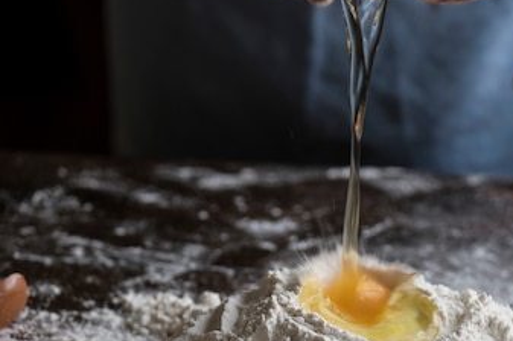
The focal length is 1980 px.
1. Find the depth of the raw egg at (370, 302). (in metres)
0.881 m
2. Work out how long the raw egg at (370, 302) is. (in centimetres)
6.3 cm
